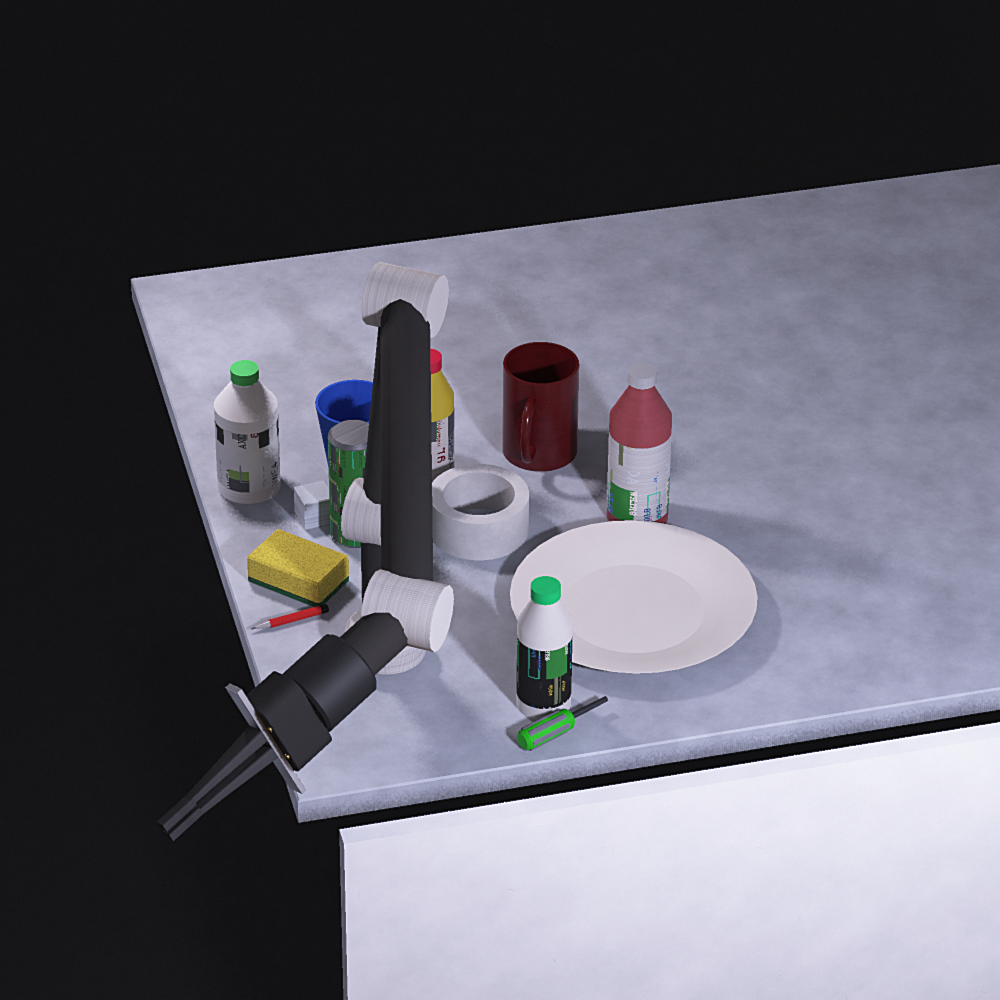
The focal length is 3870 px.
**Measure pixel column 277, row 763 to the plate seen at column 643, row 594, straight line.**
66 cm

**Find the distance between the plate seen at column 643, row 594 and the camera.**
401 cm

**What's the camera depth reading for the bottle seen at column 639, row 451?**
404 cm

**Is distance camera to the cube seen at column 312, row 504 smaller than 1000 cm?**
Yes

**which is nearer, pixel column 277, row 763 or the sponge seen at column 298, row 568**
Pixel column 277, row 763

